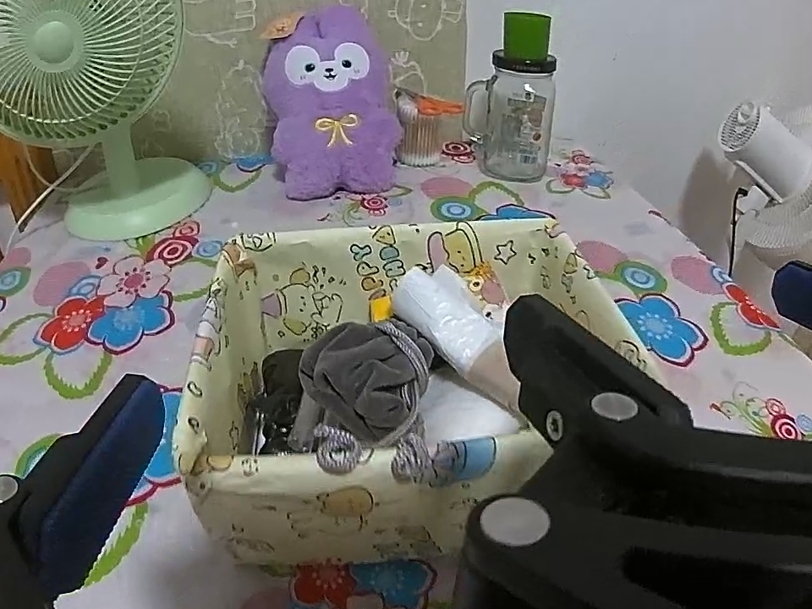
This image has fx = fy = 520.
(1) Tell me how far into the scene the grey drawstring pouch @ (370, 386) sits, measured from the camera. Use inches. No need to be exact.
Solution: about 8 in
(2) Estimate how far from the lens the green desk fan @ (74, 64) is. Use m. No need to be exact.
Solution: about 0.35 m
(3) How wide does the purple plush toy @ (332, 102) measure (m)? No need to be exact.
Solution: about 0.13 m
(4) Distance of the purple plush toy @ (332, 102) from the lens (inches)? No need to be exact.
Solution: about 20 in
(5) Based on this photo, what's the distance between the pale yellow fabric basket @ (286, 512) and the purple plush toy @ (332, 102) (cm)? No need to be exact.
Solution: about 42 cm
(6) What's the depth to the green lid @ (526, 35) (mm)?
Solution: about 501 mm
